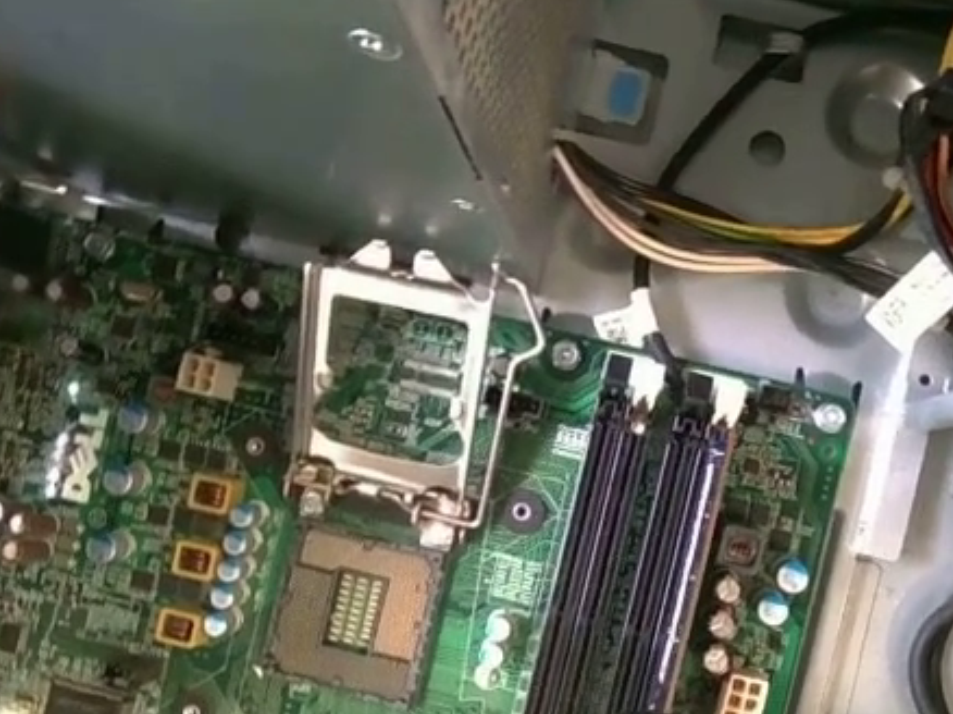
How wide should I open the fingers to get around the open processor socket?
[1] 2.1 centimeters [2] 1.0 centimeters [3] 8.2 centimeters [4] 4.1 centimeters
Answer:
4
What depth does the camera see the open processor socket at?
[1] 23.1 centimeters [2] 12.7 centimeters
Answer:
1
